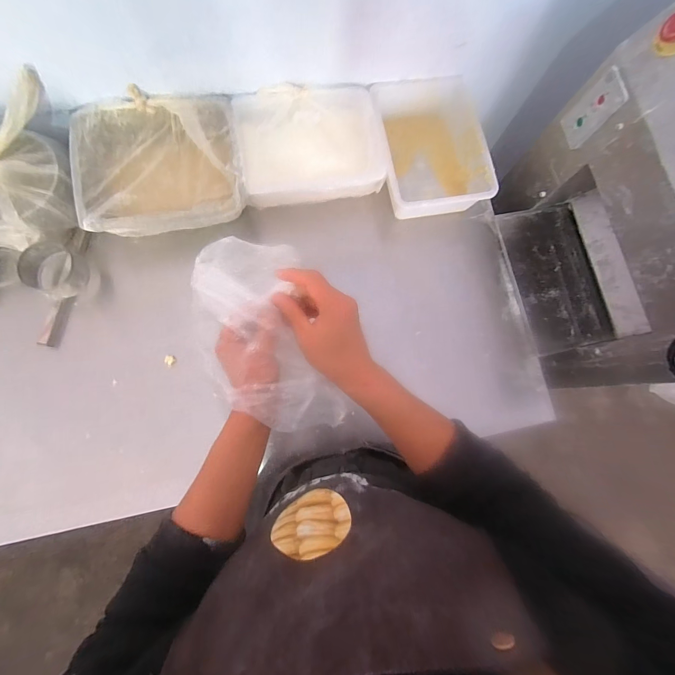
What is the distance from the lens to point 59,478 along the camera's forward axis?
2.185 ft

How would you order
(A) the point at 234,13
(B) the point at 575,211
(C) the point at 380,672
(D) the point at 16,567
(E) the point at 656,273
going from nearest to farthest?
1. (C) the point at 380,672
2. (E) the point at 656,273
3. (A) the point at 234,13
4. (B) the point at 575,211
5. (D) the point at 16,567

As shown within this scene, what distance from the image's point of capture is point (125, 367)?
2.395 ft

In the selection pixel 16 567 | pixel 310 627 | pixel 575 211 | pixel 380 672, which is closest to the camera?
pixel 380 672

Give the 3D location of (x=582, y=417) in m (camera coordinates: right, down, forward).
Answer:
(1.251, 0.409, 1.751)

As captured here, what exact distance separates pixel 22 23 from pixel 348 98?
59.3 centimetres

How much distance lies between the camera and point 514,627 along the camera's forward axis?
212mm

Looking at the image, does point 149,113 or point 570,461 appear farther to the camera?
point 570,461

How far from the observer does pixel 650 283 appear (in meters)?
0.60

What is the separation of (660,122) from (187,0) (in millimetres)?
843

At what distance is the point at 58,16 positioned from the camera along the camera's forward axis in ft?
1.97

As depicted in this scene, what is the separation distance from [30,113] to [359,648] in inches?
37.56

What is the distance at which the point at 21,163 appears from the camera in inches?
24.90

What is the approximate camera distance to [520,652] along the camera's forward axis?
7.77 inches

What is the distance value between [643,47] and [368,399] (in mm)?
729

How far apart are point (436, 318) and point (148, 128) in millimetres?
726

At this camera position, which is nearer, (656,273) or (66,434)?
(656,273)

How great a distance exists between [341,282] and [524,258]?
0.45 m

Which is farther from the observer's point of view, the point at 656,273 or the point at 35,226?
the point at 35,226

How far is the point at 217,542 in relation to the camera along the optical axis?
0.37 m

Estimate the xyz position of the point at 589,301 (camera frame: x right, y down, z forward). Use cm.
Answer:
(60.8, -8.6, 82.6)

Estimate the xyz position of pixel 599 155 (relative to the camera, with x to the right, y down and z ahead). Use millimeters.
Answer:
(499, -347, 652)

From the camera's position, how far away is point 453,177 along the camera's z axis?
2.659 ft
